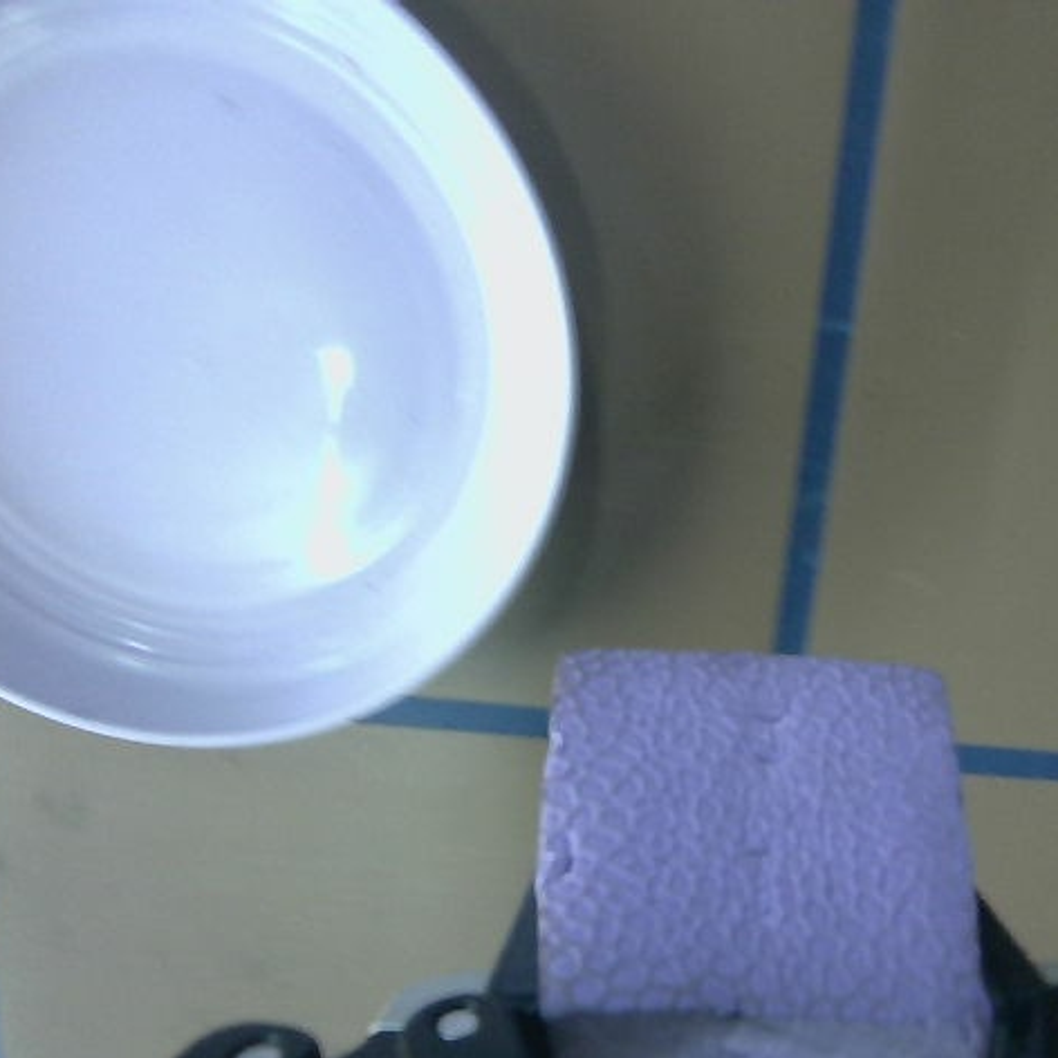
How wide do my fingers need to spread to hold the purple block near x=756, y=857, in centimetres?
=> around 5 cm
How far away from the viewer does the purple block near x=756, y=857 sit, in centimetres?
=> around 12 cm
